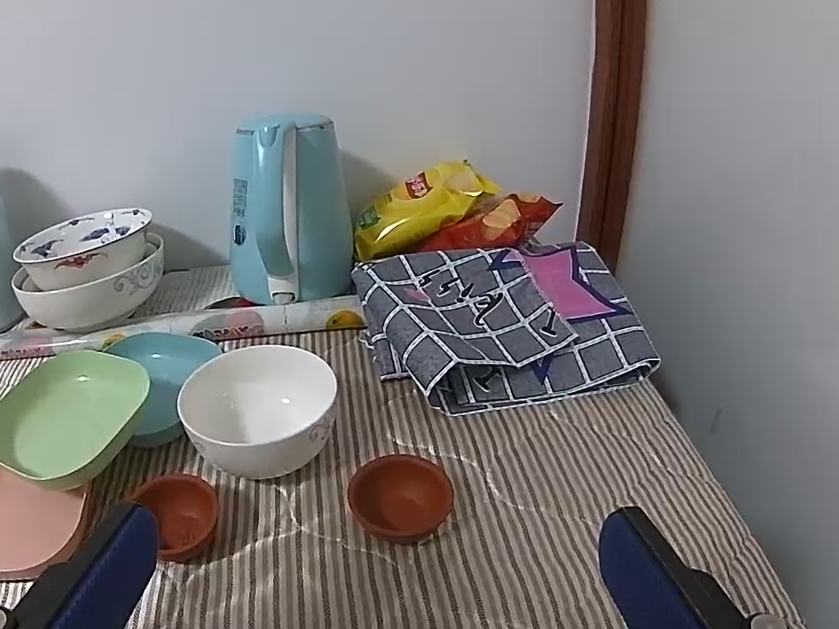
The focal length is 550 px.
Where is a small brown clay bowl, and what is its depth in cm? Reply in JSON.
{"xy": [400, 498], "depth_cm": 38.4}
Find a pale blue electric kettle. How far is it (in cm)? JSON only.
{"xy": [291, 225], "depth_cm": 54.2}
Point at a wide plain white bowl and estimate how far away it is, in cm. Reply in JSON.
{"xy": [104, 302], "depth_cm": 53.0}
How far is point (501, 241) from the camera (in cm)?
55.7
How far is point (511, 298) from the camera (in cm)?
53.2
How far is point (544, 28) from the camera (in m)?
0.608
